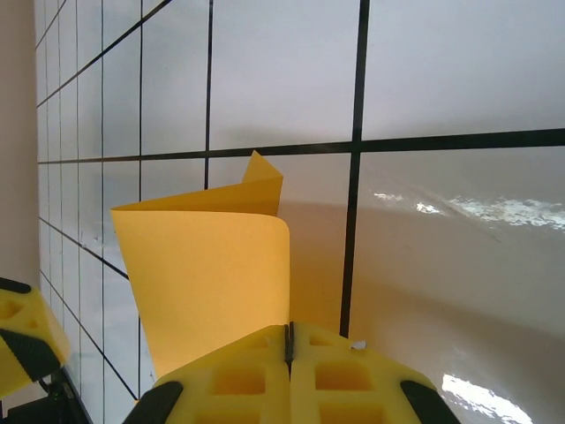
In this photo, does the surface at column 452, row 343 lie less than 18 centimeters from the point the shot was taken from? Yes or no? yes
